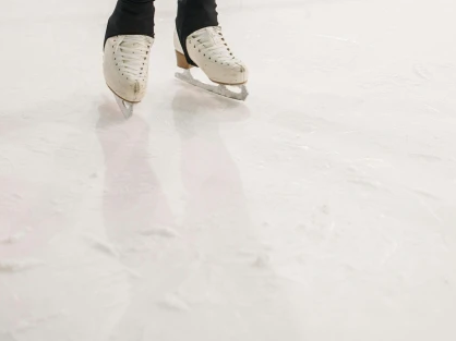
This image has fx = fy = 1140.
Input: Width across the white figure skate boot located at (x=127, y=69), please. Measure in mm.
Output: 108 mm
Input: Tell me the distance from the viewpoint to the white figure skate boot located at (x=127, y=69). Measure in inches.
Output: 103.5 in
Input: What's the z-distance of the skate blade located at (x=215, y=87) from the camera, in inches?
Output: 111.0 in
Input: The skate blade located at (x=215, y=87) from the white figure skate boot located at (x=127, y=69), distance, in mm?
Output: 270 mm
